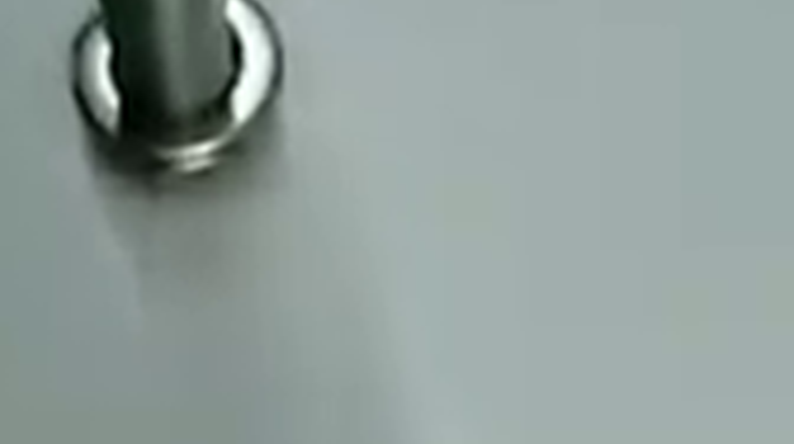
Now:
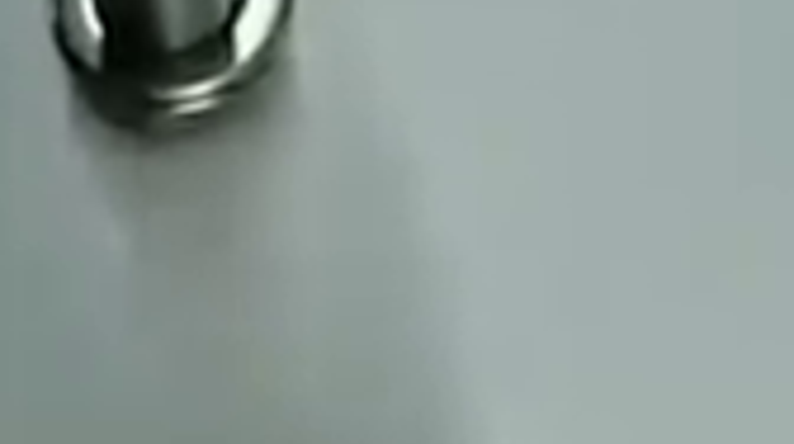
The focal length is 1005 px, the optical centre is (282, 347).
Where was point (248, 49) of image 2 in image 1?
[243, 114]
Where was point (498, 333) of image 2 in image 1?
[466, 366]
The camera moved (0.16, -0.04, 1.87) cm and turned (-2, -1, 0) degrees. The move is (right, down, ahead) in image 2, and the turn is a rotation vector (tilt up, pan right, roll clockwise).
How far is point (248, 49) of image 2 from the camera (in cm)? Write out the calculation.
In image 1: (243, 114)
Lens distortion: too large to triangulate
Estimated depth ≈ 13.9 cm
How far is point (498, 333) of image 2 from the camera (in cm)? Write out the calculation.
In image 1: (466, 366)
Lens distortion: small
Corrected for the turn = (466, 366) rotated by (2, 1, 0) degrees = (484, 331)
Parallax in x = 484 - 498 = -14 px
Pixels from centre = 484 - 282 = 202 px
Depth = (focal length * move right - pixels from centre * move ahead) / parallax = (1005 * 0.16 - 202 * 1.87) / (-14) = (160.8 - 377.74) / (-14) = -216.94 / (-14) = 15.5 cm
